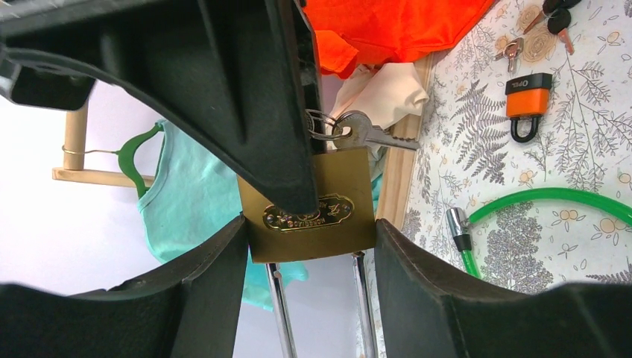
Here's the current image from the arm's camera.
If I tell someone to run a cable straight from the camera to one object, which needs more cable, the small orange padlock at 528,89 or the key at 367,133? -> The small orange padlock
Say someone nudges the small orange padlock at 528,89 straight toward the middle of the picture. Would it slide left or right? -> Left
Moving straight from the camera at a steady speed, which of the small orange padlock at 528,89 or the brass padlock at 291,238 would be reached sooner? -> The brass padlock
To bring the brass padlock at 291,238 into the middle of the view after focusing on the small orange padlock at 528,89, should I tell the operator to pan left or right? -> Left
